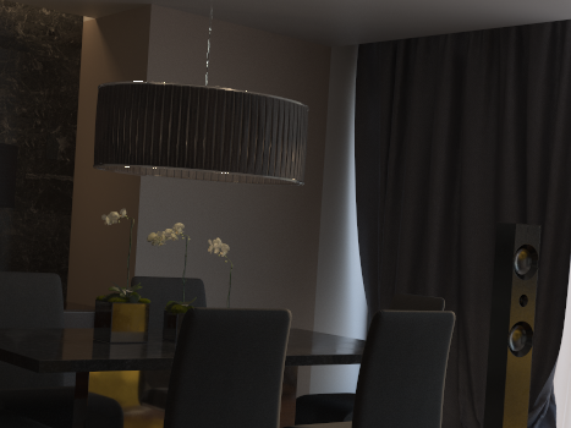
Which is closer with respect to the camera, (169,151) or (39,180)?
(169,151)

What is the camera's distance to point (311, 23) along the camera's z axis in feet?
22.0

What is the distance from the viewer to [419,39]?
7.05 m

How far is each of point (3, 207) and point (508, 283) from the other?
4769 millimetres

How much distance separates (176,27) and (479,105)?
186cm

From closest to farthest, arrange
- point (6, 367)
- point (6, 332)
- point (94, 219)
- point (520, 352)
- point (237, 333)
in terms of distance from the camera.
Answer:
point (520, 352)
point (237, 333)
point (6, 332)
point (6, 367)
point (94, 219)

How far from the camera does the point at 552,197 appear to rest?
611 centimetres

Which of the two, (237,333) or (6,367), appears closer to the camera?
(237,333)

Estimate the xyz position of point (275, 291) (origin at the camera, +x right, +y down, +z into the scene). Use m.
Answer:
(-0.06, 0.51, 7.20)

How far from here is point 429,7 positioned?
19.4 feet

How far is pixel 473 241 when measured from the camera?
260 inches

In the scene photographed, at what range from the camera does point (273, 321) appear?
348cm

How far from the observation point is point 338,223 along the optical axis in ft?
24.6

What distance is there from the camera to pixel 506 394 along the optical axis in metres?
2.72

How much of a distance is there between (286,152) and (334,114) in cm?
330

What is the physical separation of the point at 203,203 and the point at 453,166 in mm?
1559

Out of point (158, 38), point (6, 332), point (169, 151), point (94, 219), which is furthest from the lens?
point (94, 219)

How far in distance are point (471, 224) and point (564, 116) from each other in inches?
36.8

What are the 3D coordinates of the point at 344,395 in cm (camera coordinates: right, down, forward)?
(26, 83, 494)

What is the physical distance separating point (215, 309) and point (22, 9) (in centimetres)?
440

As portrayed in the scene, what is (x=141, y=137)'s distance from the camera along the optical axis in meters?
4.09

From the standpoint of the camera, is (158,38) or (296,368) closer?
(296,368)

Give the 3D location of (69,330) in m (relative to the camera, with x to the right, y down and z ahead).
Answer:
(-0.85, 0.47, 4.59)
